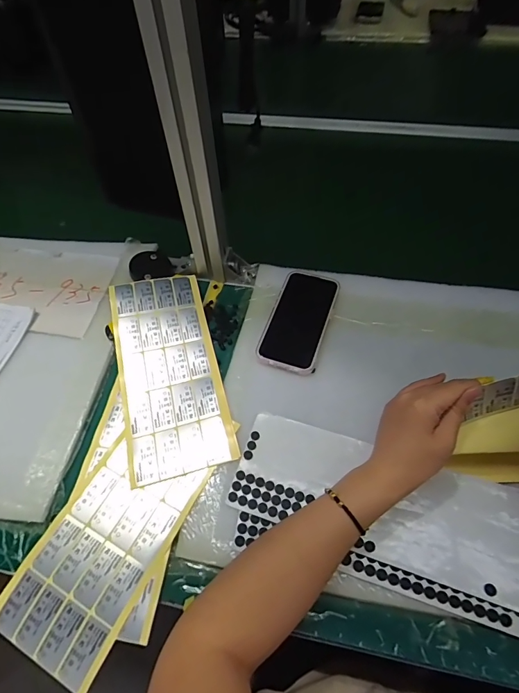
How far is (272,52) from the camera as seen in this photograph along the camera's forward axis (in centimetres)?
110.6

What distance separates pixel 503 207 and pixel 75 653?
609 mm

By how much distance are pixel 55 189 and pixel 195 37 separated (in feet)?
1.395

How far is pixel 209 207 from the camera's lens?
0.474 meters

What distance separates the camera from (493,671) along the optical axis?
34.0cm

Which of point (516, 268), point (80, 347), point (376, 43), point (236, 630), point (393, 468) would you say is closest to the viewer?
point (236, 630)

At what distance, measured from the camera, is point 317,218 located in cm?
67.6

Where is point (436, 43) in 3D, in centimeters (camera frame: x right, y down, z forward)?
(46.3, -79.4, 104.0)

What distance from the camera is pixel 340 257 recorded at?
632mm

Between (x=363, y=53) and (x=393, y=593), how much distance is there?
4.216 ft

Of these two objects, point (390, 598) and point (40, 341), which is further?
point (40, 341)

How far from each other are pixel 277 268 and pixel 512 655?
0.483 m

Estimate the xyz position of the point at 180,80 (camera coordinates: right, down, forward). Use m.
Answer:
(-0.072, -0.243, 0.363)

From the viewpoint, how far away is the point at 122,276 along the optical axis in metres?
0.576

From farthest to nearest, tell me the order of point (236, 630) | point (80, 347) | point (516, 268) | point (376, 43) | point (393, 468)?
point (376, 43), point (80, 347), point (516, 268), point (393, 468), point (236, 630)

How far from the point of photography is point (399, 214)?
498 millimetres

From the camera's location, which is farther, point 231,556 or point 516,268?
point 516,268

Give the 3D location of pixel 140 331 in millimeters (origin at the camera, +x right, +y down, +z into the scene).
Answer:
(-157, -20, 524)

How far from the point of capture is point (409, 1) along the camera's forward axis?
1092 millimetres

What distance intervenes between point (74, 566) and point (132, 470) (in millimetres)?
101

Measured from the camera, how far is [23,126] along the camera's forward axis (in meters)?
0.638

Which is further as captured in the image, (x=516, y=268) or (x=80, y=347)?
(x=80, y=347)

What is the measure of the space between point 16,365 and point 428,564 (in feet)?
1.771
